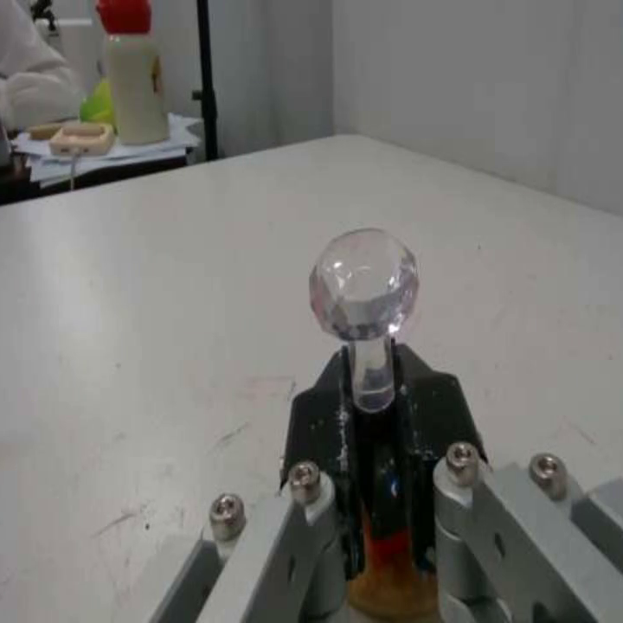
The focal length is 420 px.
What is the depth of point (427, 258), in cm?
30.3
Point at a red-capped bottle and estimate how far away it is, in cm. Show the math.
Pixel: (131, 73)
Opposite edges: (106, 74), (159, 66)
Size in the image = sqrt((159 - 106)**2 + (74 - 66)**2) = 54 px
Physical size ~ 8.8 cm
Distance from the camera = focal length * physical size / size in the image = 420 * 8.8 / 54 = 68.4 cm
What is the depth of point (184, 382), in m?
0.204
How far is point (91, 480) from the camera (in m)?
0.161
